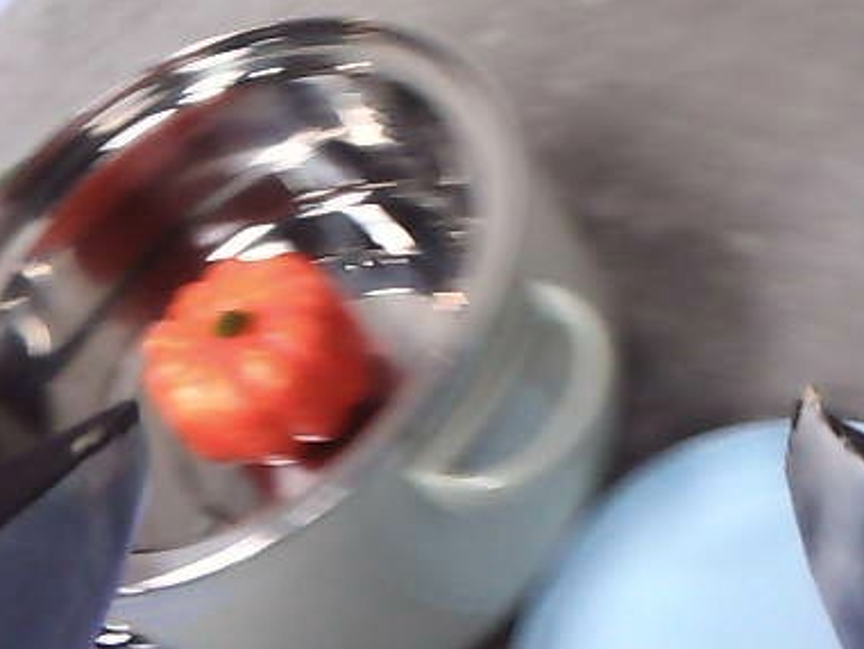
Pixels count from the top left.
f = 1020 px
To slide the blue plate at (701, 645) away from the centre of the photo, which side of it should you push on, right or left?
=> left
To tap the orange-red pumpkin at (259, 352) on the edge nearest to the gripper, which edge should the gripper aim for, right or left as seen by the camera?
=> right
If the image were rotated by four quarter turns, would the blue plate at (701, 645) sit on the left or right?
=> right
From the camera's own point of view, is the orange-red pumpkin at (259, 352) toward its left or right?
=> left
